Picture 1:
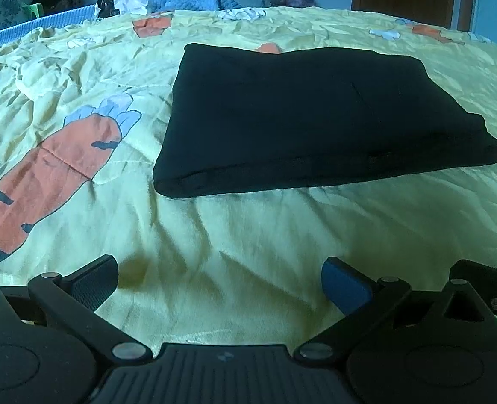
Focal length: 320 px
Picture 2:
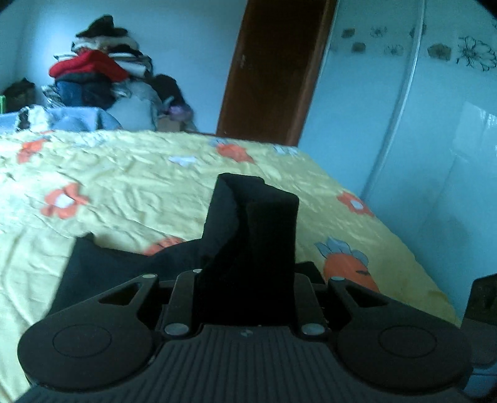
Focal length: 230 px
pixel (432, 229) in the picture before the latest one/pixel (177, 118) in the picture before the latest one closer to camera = Pixel (432, 229) in the picture before the latest one.
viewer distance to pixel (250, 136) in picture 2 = 99 inches.
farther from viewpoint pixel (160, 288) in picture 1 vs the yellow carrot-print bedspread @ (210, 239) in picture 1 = The yellow carrot-print bedspread @ (210, 239) in picture 1.
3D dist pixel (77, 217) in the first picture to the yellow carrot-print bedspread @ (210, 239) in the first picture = 4 inches.
